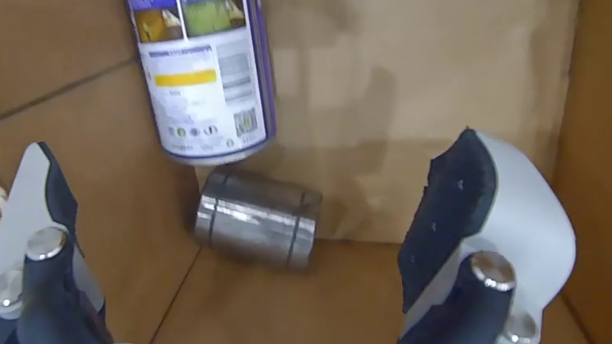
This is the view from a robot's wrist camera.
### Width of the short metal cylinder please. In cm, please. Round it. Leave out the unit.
5

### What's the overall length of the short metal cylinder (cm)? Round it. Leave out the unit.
7

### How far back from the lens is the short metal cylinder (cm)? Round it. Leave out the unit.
21

